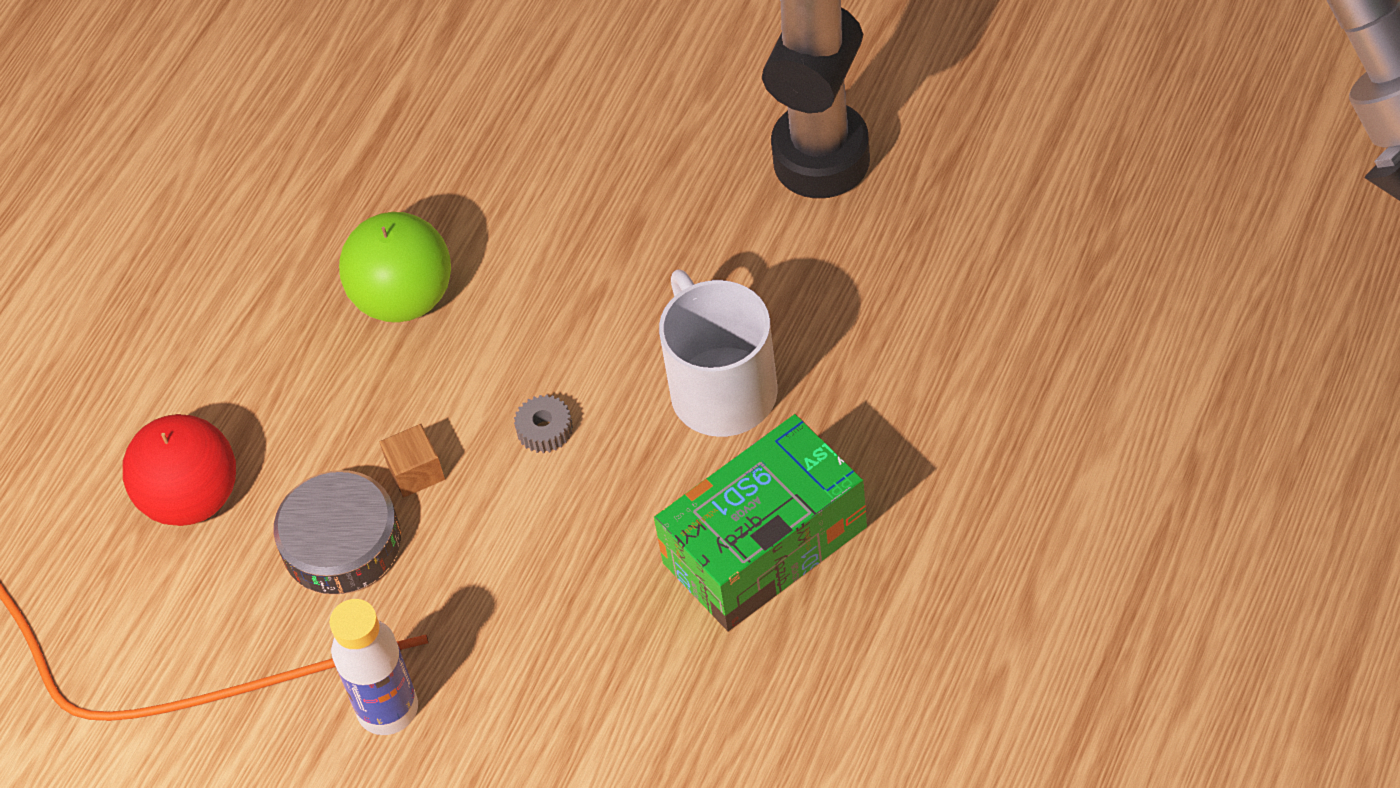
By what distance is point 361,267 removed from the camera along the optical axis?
6.675 feet

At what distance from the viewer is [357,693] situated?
185.2 cm

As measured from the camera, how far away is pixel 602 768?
6.136 feet

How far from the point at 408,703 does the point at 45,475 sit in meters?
0.351

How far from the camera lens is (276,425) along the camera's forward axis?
6.713 ft

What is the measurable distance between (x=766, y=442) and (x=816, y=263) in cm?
20.9

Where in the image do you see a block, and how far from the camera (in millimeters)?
(412, 460), 1980 millimeters

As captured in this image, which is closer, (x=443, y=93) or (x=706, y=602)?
(x=706, y=602)

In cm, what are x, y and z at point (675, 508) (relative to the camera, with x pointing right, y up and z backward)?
(-1.7, -7.7, -190.1)

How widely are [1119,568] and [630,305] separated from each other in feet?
1.361

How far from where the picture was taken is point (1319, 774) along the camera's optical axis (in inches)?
71.75

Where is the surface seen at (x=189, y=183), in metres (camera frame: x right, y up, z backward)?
(-0.394, 0.163, -2.179)

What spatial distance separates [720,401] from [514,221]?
0.261 m

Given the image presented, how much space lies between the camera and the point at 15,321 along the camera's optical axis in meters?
2.120

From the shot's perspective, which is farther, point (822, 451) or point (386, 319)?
point (386, 319)

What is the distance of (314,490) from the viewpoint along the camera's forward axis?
197.0 cm

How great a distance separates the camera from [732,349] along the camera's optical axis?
6.701 feet

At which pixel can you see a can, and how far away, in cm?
(337, 532), 194.9 cm
